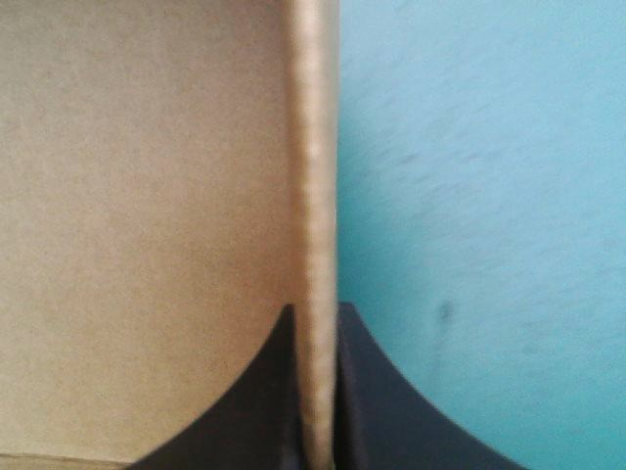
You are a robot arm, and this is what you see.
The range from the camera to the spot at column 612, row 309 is 23 cm.
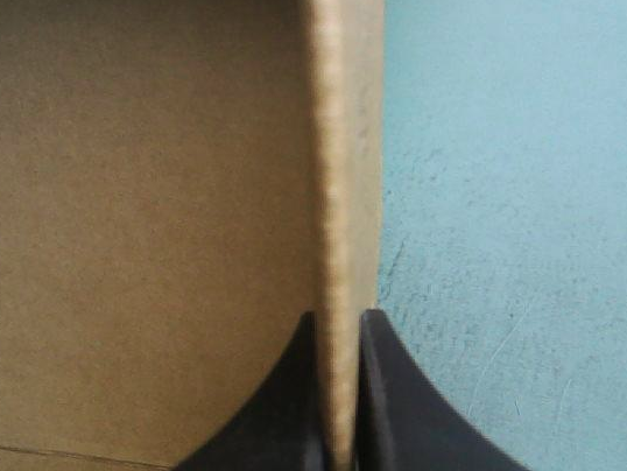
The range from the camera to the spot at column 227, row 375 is 20 cm.
